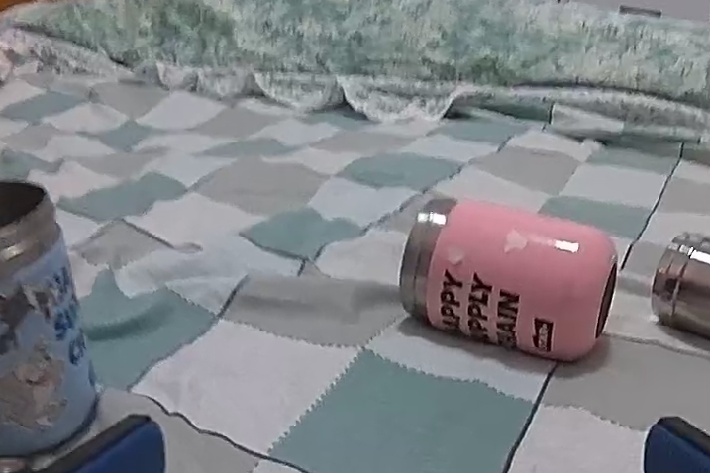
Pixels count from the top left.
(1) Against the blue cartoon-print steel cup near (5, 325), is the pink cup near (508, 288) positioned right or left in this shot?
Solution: right
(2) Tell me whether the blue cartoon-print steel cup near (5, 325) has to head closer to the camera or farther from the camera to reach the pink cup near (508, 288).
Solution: farther
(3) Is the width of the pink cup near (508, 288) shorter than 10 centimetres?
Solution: yep
